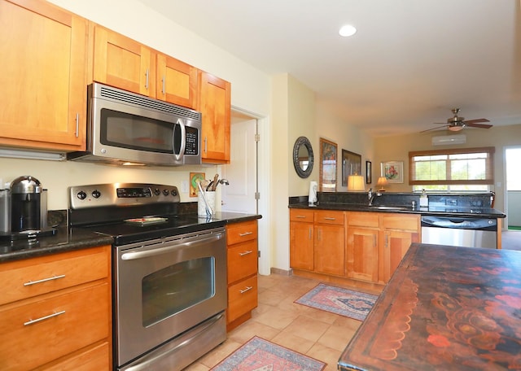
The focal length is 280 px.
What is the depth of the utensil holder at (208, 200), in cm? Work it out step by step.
Endpoints: (207, 191), (207, 216)
Physical size: about 21.0 cm
Apparent size = 216 - 191 = 25 px
Depth = focal length * physical size / apparent size = 280 * 21.0 / 25 = 235.2 cm
